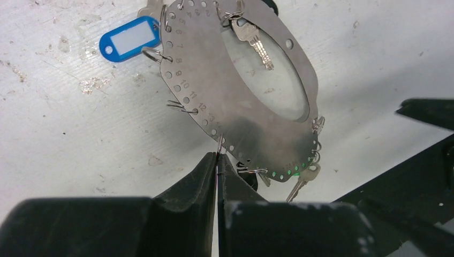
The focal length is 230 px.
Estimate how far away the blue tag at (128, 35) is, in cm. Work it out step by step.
True span ≈ 2.3 cm
Opposite edges: (123, 25), (137, 54)
Span in pixels = √((137 - 123)² + (54 - 25)²) = 32 px
Depth = focal length × true span / span in pixels = 230 × 2.3 / 32 = 16.5 cm
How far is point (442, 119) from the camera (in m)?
0.127
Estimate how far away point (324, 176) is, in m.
0.257
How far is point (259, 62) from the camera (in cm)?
20.4
